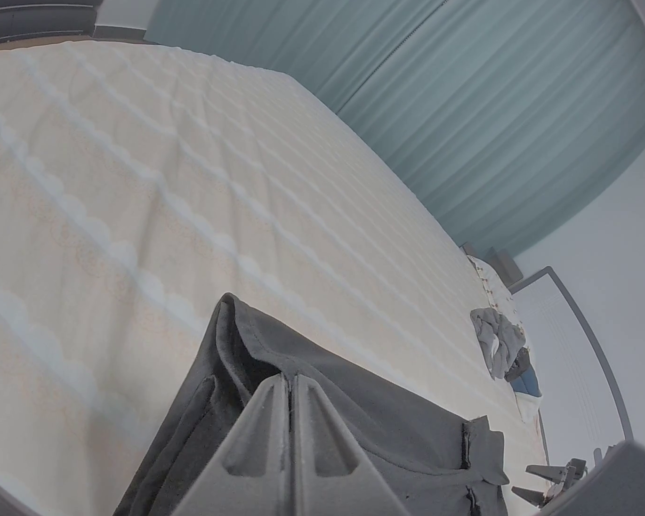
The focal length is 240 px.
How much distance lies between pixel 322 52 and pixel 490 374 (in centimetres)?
171.1

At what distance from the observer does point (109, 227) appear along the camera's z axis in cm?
13.4

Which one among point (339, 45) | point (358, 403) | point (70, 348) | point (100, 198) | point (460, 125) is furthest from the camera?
point (460, 125)

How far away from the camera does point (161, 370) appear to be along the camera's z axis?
12.0 cm

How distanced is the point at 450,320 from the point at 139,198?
2.069 ft

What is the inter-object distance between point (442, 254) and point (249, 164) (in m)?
0.832

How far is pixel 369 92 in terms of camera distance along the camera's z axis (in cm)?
127.8

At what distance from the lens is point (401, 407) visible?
0.245 metres

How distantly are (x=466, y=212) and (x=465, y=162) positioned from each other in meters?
0.353

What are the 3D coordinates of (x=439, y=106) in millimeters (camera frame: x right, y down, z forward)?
(713, -881, 1246)

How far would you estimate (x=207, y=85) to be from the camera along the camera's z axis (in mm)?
371

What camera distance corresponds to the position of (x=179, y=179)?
0.207 m

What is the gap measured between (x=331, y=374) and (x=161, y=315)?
0.145m

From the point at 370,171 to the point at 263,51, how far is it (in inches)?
47.35

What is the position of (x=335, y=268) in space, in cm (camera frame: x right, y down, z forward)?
(1.7, 1.4, 31.6)

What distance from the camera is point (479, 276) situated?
1.384 meters

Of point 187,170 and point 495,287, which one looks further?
point 495,287

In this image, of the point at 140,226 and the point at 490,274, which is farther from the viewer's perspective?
the point at 490,274

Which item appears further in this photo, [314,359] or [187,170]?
[187,170]

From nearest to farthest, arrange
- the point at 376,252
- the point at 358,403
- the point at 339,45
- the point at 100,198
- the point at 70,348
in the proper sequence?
the point at 70,348 → the point at 100,198 → the point at 358,403 → the point at 376,252 → the point at 339,45

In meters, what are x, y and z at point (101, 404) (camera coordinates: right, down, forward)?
(-0.114, 0.079, 0.085)

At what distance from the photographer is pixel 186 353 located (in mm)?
137

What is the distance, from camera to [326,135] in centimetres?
71.9
